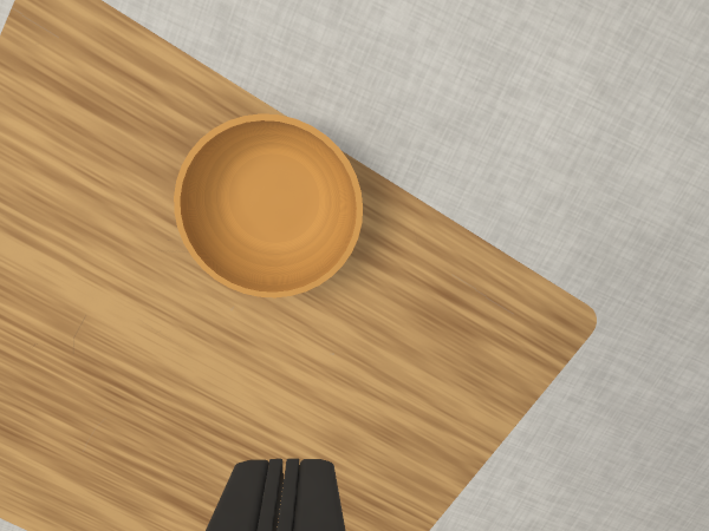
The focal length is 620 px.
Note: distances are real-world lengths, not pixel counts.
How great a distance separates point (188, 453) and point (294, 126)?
20.7 cm

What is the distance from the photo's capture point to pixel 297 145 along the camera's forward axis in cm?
30.2

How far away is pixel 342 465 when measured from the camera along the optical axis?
372 millimetres

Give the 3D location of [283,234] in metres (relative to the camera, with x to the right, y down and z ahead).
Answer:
(-0.037, -0.016, 0.321)

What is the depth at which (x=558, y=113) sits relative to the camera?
306 millimetres

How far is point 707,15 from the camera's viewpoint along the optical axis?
292 mm

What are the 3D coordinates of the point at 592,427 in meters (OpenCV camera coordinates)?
(0.139, 0.095, 0.365)

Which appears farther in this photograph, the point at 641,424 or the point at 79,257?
the point at 641,424

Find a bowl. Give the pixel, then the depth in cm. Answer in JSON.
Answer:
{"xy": [268, 205], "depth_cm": 31.6}

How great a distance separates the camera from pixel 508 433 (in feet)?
1.200

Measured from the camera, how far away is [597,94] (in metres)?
0.303

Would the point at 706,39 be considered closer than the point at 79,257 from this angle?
Yes

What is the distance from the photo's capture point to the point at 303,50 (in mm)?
296

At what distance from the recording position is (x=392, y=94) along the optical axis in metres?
0.303

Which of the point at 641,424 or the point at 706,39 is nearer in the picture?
the point at 706,39

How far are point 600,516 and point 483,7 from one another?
306 millimetres

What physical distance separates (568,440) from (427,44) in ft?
0.786

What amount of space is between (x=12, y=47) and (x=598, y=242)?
30.8cm
